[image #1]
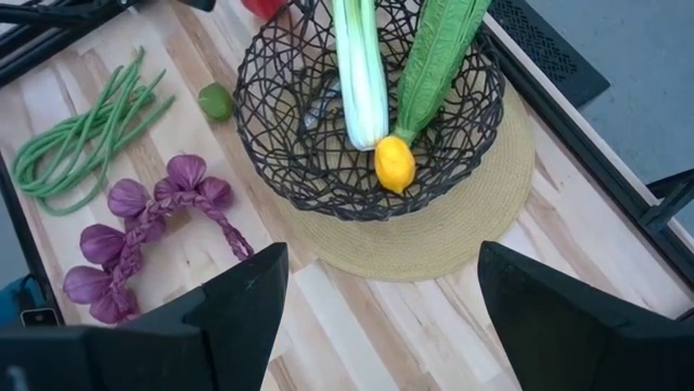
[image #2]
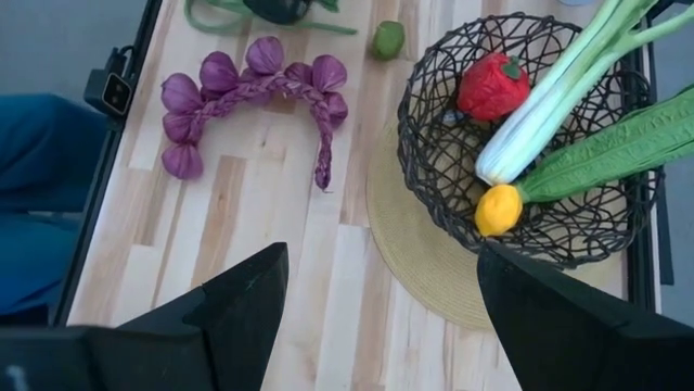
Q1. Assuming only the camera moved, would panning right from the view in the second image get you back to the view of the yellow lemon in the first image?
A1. yes

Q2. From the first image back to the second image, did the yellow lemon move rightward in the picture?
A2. yes

